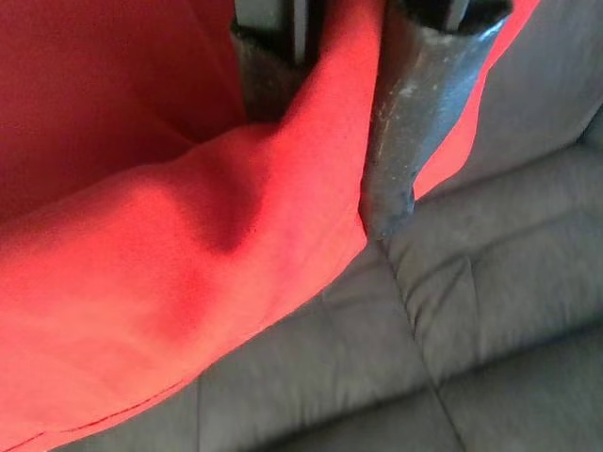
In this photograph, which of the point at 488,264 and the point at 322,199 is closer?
the point at 322,199

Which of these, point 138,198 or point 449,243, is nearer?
point 138,198

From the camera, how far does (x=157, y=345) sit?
7.1 centimetres

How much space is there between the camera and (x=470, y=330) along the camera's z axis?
0.660 m

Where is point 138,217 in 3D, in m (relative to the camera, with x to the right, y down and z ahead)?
(-0.027, -0.002, 0.061)

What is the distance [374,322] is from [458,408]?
7.65 inches

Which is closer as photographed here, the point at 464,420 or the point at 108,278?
the point at 108,278

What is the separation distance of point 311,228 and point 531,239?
0.732 m

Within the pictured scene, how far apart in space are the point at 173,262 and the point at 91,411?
0.052 m

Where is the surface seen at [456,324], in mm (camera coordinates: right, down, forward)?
(277, 171, 666)

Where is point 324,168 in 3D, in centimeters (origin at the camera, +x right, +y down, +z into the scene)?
(0.3, -1.0, 5.9)

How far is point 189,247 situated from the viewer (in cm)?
6.2

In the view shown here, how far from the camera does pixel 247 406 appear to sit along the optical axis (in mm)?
636

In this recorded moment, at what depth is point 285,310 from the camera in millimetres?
79

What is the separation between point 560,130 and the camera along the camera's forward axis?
25.71 inches

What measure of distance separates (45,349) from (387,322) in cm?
65.8

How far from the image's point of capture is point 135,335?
0.230ft

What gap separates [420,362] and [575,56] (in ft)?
1.739

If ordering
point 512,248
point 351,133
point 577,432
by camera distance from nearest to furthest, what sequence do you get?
1. point 351,133
2. point 577,432
3. point 512,248

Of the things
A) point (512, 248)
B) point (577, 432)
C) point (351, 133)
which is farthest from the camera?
point (512, 248)

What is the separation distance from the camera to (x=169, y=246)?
61mm

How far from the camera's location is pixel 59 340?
0.228 ft

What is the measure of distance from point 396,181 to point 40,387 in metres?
0.083
